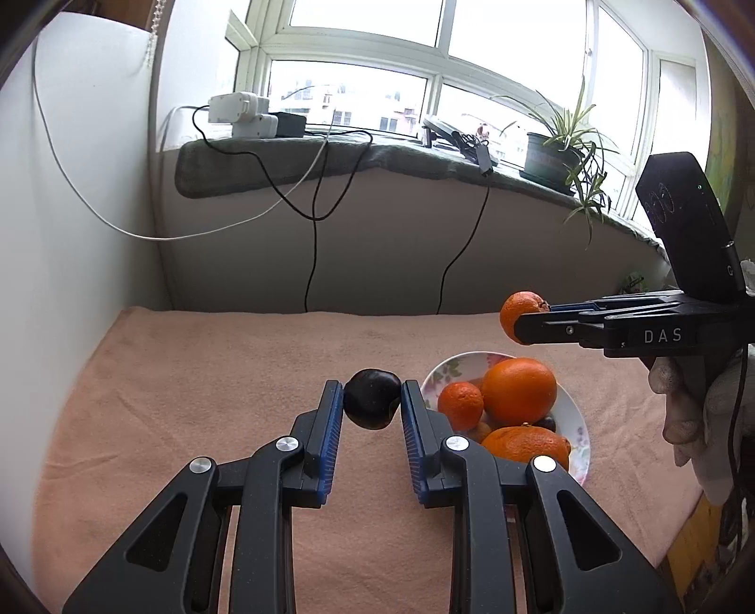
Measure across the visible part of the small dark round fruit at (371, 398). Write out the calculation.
Actual size ≈ 2.7 cm
Edge pixels: (369, 429), (373, 369)
Size in the image = √((373 − 369)² + (429 − 369)²) = 60 px
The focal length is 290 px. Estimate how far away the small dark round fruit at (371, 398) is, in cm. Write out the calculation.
Distance = focal length × actual size ÷ size in the image = 290 × 2.7 ÷ 60 = 13.1 cm
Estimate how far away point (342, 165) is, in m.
0.37
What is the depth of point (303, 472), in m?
0.07
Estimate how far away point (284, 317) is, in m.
0.33
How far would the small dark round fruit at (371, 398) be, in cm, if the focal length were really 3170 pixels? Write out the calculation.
Distance = focal length × actual size ÷ size in the image = 3170 × 2.7 ÷ 60 = 142.7 cm
